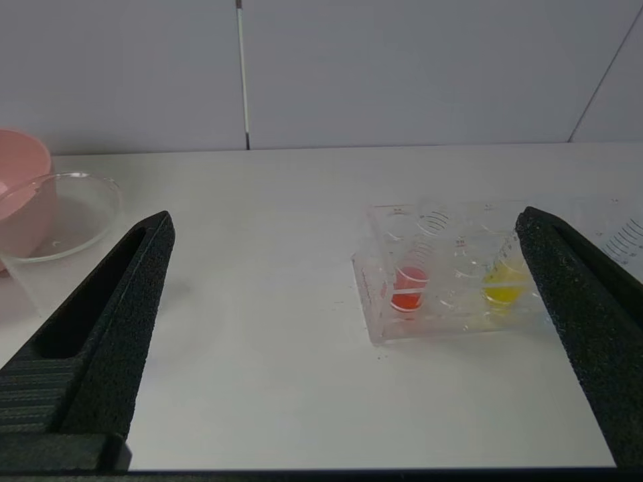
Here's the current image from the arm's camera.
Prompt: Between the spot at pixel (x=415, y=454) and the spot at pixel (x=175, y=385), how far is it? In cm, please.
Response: about 17.0 centimeters

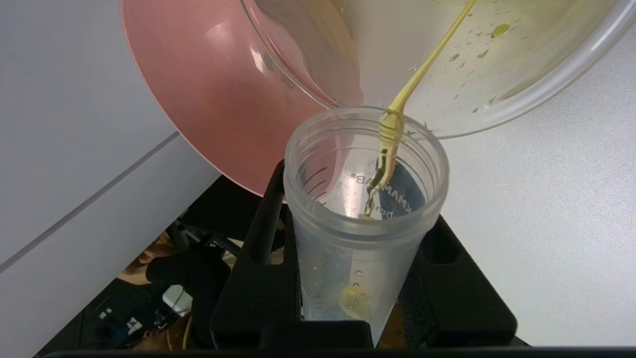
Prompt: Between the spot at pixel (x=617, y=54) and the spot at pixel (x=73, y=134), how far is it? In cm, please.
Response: about 35.0 centimeters

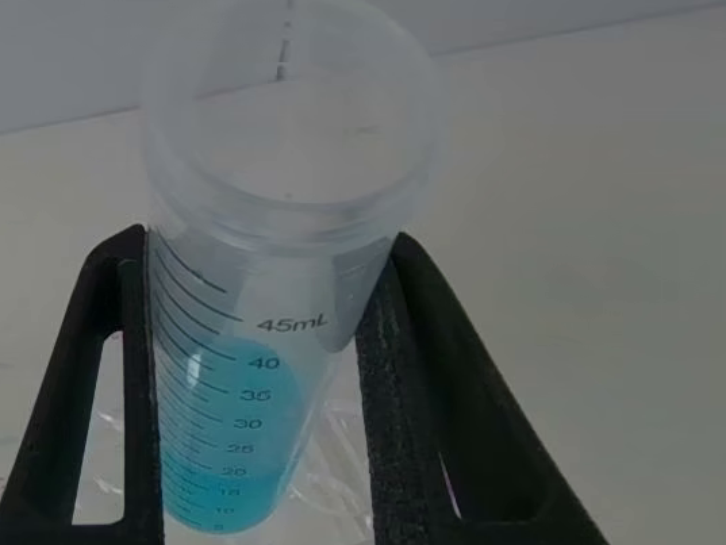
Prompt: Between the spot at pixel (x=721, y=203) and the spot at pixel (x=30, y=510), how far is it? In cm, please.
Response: about 41.1 centimeters

